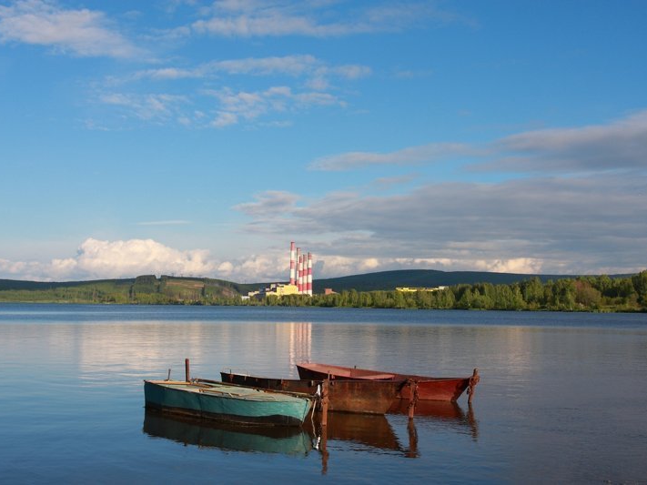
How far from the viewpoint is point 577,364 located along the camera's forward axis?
197ft

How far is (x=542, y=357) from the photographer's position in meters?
66.9

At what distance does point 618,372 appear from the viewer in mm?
54148

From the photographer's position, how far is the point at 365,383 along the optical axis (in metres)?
34.7

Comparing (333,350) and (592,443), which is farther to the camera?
(333,350)

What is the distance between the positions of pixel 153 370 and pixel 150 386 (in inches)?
653

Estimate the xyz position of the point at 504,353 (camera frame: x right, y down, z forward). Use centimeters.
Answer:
(1782, 1093, 7063)

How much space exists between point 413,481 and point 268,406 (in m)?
9.36

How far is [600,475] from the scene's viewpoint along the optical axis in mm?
23424

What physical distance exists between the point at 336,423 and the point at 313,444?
4272 millimetres

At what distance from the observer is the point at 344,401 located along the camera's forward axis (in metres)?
35.0

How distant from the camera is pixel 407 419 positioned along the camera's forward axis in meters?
33.9

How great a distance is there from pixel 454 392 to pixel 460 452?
11295 millimetres

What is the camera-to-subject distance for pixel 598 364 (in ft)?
198

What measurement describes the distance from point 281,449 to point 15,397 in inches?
719

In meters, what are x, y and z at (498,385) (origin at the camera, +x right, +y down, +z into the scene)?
(11.08, 9.07, 45.53)

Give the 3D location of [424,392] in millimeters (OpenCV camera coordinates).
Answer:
(5440, 8090, 38670)

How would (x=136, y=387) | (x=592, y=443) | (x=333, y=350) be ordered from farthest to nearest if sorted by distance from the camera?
(x=333, y=350), (x=136, y=387), (x=592, y=443)

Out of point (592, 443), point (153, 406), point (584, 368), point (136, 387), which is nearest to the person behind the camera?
point (592, 443)

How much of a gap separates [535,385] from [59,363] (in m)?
35.5

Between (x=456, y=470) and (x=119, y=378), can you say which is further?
(x=119, y=378)

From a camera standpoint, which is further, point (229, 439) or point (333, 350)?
point (333, 350)

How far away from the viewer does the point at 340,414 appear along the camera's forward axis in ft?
114
